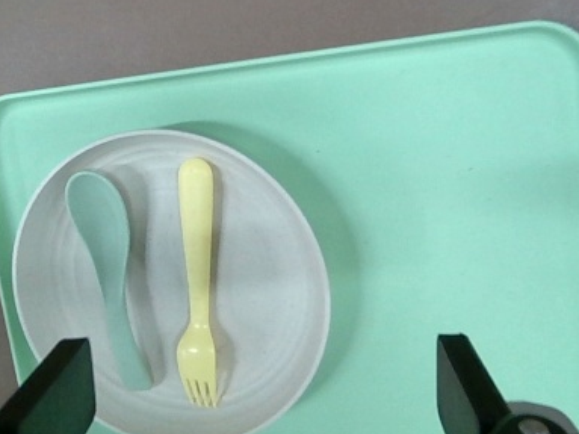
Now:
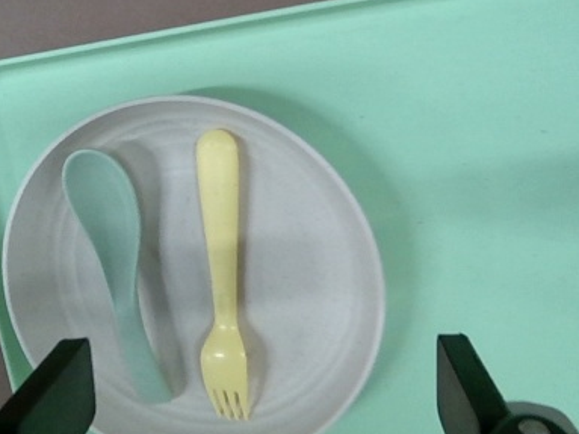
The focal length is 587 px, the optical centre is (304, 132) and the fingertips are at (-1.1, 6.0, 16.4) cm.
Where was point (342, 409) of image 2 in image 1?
[293, 399]
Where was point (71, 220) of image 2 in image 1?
[72, 229]
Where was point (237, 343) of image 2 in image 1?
[208, 341]
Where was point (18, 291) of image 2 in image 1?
[25, 287]
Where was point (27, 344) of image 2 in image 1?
[30, 331]
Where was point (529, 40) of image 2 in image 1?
[459, 91]
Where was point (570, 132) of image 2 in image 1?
[492, 169]
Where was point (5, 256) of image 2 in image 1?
[15, 258]
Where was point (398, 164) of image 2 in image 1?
[347, 191]
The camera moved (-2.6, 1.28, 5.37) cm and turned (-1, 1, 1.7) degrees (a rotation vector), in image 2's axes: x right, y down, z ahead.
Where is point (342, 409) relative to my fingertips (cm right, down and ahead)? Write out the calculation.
Same point in image 1: (293, 399)
Lens distortion: small
With the camera's turn undone = (293, 399) rotated by (1, -1, -1.7) degrees = (291, 387)
Shift in x = 291 - 342 = -51 px
Pixels from centre = 291 - 304 = -13 px
Depth = (focal length × move right - pixels from centre × move ahead) / shift = (587 × (-2.6) - (-13) × 5.37) / (-51) = (-1526.2 - (-69.81)) / (-51) = -1456.39 / (-51) = 28.6 cm
Right of the camera = (x - centre x) × depth / focal length = (342 - 304) × 28.6 / 587 = 1.9 cm
Down from the camera = (y - centre y) × depth / focal length = (409 - 132) × 28.6 / 587 = 13.5 cm
Offset = (right, down, depth) - fingertips = (1.9, 13.5, 28.6) - (-1.1, 6.0, 16.4) = (3.0, 7.5, 12.2) cm
Between the fingers? no
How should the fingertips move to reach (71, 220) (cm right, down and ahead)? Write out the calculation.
Same point in image 1: (72, 229)
Lens distortion: small
With the camera's turn undone = (72, 229) rotated by (1, -1, -1.7) degrees = (64, 226)
Shift in x = 64 - 71 = -7 px, too small to triangulate
Estimated depth ≈ 31.3 cm
Right of the camera = (x - centre x) × depth / focal length = (71 - 304) × 31.3 / 587 = -12.4 cm
Down from the camera = (y - centre y) × depth / focal length = (220 - 132) × 31.3 / 587 = 4.7 cm
Offset = (right, down, depth) - fingertips = (-12.4, 4.7, 31.3) - (-1.1, 6.0, 16.4) = (-11.3, -1.3, 14.9) cm
Between the fingers? no
